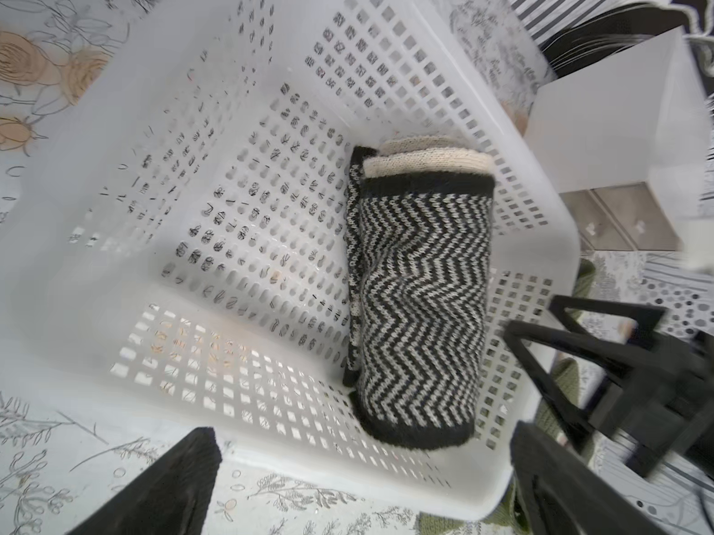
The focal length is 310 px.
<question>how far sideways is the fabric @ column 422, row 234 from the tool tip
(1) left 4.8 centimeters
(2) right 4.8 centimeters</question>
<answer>(2)</answer>
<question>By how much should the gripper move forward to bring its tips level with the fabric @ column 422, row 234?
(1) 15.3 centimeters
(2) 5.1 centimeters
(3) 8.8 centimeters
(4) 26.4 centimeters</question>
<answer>(1)</answer>
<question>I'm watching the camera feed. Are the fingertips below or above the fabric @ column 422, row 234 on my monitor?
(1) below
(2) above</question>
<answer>(1)</answer>
